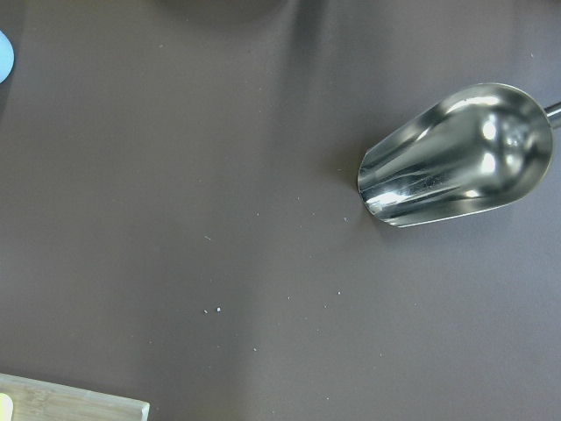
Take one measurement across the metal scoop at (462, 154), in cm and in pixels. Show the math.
Real span ~ 9.5 cm
Edge pixels: (441, 101), (484, 210)
Span in the image = sqrt((484 - 441)**2 + (210 - 101)**2) = 117 px
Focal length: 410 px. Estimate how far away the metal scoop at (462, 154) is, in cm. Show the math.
Depth = focal length * real span / span in the image = 410 * 9.5 / 117 = 33.3 cm
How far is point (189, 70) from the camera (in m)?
0.357
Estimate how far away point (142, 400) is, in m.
0.332
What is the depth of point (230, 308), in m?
0.340
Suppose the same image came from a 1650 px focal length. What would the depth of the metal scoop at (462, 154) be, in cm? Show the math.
Depth = focal length * real span / span in the image = 1650 * 9.5 / 117 = 134.0 cm
